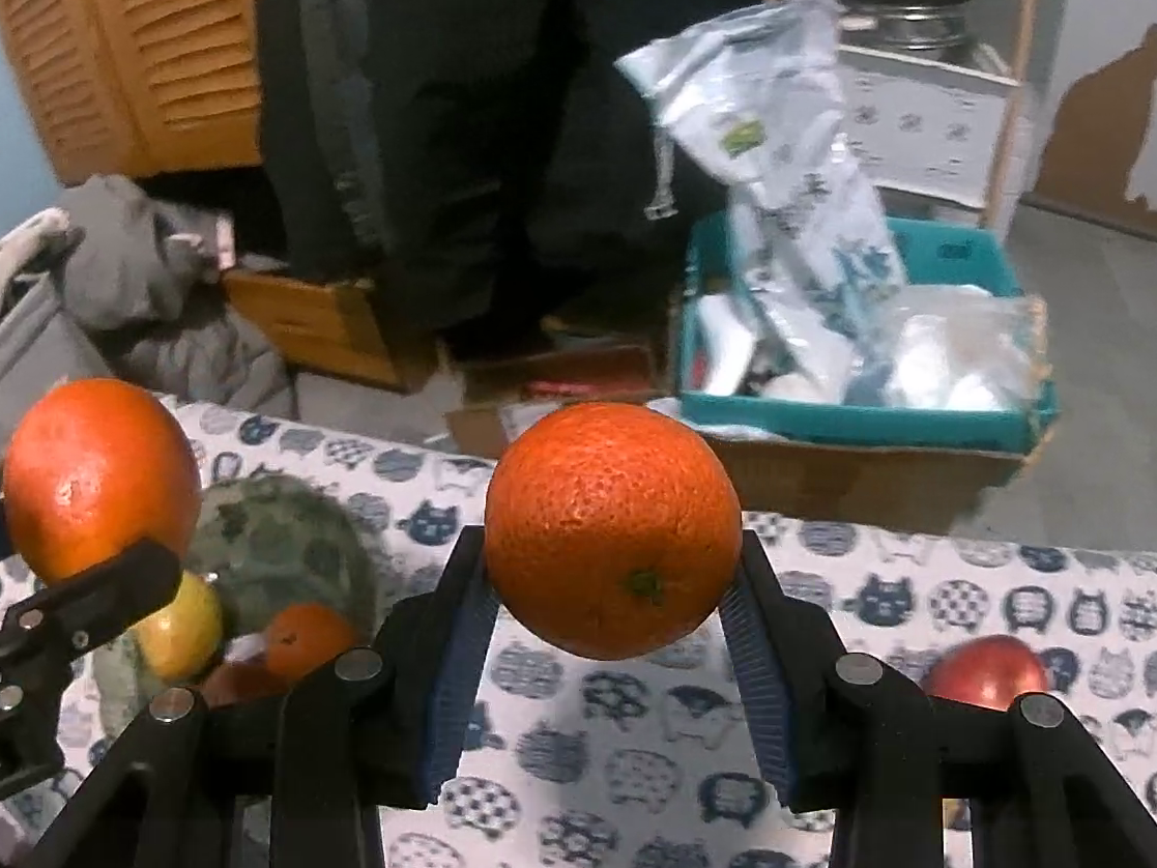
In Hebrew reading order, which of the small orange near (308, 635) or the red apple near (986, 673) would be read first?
the red apple
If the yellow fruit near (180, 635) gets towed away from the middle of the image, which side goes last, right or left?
right
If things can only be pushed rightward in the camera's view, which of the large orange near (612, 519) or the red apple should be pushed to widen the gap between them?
the red apple
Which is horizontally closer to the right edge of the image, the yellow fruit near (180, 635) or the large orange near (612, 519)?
the large orange
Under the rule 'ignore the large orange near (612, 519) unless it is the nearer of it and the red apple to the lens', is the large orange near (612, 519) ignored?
no
